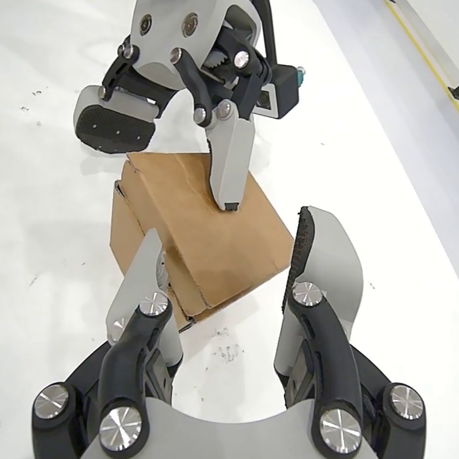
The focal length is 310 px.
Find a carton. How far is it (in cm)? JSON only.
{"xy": [238, 252], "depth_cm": 15.4}
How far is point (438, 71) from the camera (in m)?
2.386
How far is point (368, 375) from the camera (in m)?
0.078
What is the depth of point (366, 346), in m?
0.266
